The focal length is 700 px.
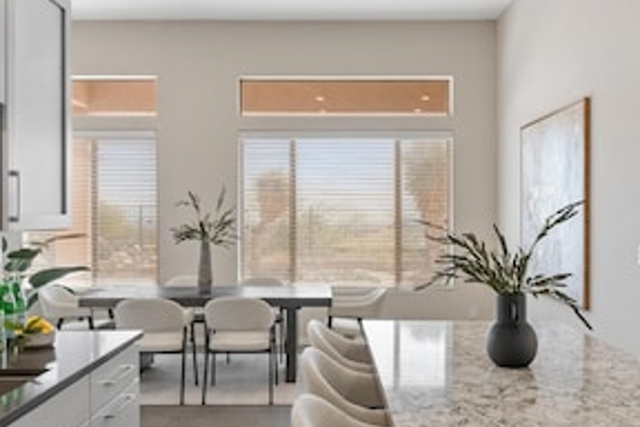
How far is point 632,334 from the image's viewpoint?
13.3 feet

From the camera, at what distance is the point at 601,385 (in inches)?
79.3

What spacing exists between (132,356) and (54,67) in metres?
1.28

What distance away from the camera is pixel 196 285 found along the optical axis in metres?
6.49

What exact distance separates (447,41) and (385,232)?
2.09 meters

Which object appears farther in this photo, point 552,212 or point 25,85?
point 552,212

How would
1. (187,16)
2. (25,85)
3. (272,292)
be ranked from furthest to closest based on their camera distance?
1. (187,16)
2. (272,292)
3. (25,85)

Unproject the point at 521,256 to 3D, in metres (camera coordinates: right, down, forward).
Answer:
(0.66, 0.15, 2.31)

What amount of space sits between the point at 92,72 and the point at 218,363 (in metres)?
3.26

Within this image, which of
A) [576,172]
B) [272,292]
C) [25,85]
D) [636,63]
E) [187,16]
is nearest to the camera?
[25,85]

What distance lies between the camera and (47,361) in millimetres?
2330

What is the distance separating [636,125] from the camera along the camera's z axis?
4039mm

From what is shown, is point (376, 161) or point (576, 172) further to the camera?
point (376, 161)

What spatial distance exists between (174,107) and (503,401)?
5.99 m

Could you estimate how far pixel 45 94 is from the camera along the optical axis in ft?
9.63

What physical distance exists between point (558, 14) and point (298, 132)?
2.90 metres

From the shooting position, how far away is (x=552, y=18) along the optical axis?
5507 millimetres

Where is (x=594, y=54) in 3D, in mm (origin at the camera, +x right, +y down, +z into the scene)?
(1826, -1051, 4704)

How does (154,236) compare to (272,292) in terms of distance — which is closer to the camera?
(272,292)

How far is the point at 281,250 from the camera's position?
7.35 meters

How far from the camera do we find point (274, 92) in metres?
7.38

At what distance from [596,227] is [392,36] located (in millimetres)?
3487

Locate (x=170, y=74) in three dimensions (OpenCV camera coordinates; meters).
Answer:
(-1.54, -1.42, 7.28)
